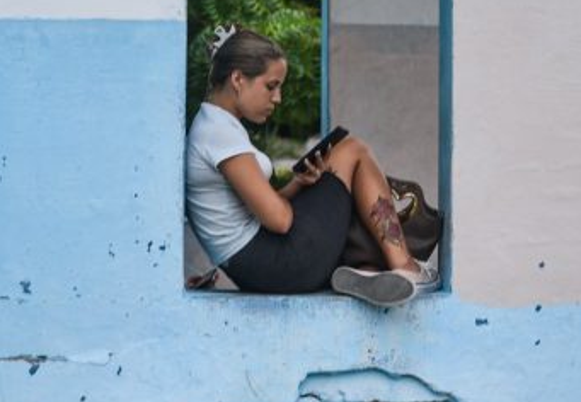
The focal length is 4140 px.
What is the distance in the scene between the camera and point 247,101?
12.8 m

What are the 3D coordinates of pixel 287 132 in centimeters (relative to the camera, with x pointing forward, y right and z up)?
(2933, -2, 49)

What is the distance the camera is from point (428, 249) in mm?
12969

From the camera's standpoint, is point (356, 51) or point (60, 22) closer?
point (60, 22)

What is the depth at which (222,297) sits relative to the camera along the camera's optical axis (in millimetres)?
12293

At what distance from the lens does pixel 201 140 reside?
12632mm

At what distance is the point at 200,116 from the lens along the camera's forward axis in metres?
12.7

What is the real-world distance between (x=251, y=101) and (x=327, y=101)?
600 centimetres

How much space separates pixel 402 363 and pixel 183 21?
1.22m

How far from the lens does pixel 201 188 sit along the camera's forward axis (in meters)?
12.7

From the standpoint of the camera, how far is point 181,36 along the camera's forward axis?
39.8 ft

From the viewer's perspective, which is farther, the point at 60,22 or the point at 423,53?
the point at 423,53

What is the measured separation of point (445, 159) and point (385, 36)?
6286 millimetres

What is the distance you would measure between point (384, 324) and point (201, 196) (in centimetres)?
76

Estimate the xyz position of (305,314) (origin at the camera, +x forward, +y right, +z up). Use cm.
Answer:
(1232, 5, -34)

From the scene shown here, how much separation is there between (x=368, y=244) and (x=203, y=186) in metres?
0.54

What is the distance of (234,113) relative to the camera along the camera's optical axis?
12.9m

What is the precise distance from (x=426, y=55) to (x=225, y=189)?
247 inches

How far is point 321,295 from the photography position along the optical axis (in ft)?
40.7

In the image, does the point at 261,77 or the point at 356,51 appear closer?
the point at 261,77

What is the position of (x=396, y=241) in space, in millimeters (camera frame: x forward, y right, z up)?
(12668, 323, -123)
